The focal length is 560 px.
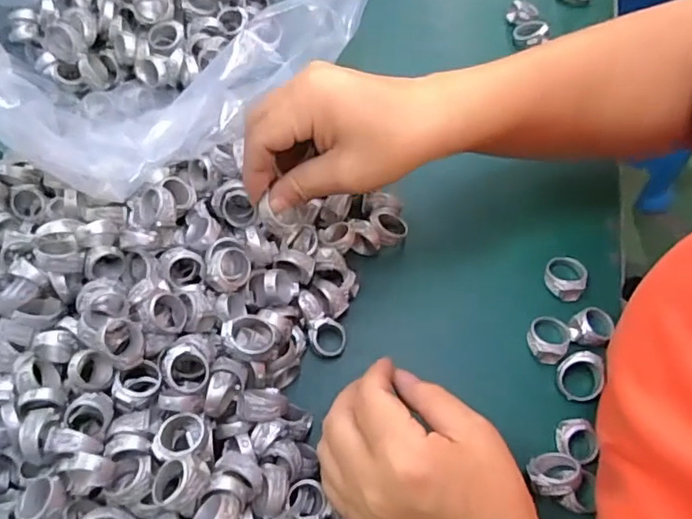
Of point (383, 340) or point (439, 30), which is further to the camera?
point (439, 30)

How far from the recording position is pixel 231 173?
36.2cm

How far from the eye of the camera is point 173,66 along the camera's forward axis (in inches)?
16.67

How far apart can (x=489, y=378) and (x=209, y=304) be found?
18.3 cm

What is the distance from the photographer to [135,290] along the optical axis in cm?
31.9

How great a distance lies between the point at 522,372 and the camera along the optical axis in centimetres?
35.9

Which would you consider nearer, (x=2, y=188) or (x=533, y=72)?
(x=533, y=72)

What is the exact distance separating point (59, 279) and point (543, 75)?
0.982 feet

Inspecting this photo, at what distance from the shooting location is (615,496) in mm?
257

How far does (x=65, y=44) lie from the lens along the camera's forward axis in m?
0.436

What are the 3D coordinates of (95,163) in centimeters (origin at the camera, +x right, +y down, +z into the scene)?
(-15.0, -5.6, 33.4)

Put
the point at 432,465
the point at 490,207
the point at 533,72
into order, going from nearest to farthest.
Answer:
the point at 432,465 < the point at 533,72 < the point at 490,207

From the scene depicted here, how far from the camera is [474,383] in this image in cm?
35.7

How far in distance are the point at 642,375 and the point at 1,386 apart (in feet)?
1.089

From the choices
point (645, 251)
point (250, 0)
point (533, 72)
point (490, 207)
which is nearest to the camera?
point (533, 72)

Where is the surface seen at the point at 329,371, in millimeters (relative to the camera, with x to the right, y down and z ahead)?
(-11, 73, 354)

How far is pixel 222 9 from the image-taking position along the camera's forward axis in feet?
1.543

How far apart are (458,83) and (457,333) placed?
6.21 inches

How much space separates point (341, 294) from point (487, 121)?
133mm

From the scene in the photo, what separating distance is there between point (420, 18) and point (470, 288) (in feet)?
0.911

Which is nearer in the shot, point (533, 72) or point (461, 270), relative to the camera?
point (533, 72)

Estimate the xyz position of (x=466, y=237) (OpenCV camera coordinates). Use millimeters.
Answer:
(85, -14, 404)

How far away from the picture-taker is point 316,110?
0.292m
